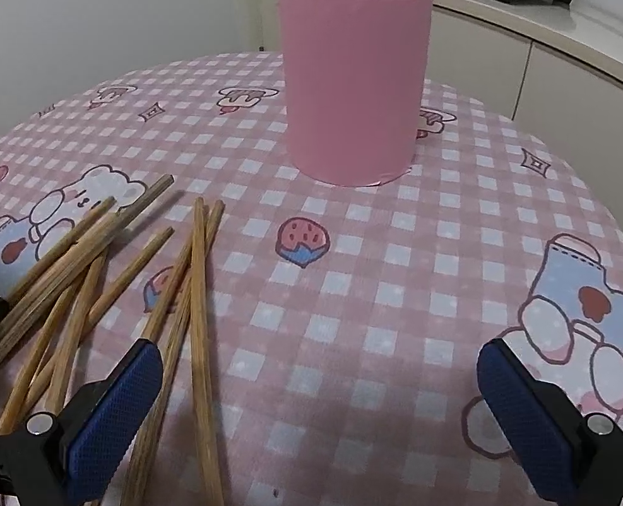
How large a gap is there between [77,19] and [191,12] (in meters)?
0.490

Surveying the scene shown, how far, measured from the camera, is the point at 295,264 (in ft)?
0.600

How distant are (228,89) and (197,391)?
26.7cm

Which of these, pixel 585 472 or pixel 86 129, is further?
pixel 86 129

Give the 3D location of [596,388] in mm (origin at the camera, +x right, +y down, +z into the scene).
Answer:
(121, 60, 128)

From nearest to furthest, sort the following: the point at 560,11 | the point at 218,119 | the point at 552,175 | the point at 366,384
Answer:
1. the point at 366,384
2. the point at 552,175
3. the point at 218,119
4. the point at 560,11

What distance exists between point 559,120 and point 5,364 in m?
0.495

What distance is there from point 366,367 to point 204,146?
0.605 feet

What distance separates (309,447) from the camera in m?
0.126

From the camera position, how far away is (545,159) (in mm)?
238

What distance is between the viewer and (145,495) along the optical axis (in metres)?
0.111

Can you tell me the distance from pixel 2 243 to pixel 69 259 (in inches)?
3.10

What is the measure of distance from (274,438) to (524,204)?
18.6 cm

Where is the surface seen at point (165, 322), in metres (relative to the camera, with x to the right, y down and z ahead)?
(-0.064, 0.031, 0.162)

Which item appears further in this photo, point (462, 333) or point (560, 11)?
point (560, 11)

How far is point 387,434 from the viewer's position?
127mm

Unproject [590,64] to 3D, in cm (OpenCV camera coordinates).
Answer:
(27.0, -17.9, 27.3)

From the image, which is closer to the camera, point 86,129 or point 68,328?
point 68,328

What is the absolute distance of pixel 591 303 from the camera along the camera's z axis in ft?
0.515

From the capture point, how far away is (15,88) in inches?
42.25

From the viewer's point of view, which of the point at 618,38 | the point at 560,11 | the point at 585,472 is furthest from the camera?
the point at 560,11

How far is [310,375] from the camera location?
14.5 cm

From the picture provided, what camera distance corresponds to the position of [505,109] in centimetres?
38.7
